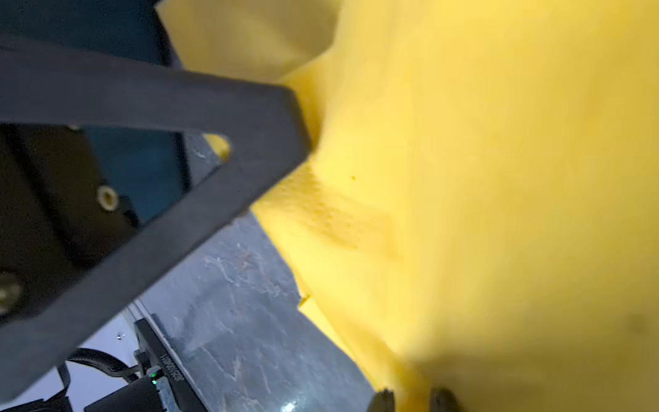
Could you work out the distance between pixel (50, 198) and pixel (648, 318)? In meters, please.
about 0.121 m

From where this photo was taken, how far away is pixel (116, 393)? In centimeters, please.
about 40.1 cm

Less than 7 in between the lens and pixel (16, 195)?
yes

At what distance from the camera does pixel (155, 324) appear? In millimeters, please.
about 437 mm

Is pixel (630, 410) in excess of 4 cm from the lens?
yes

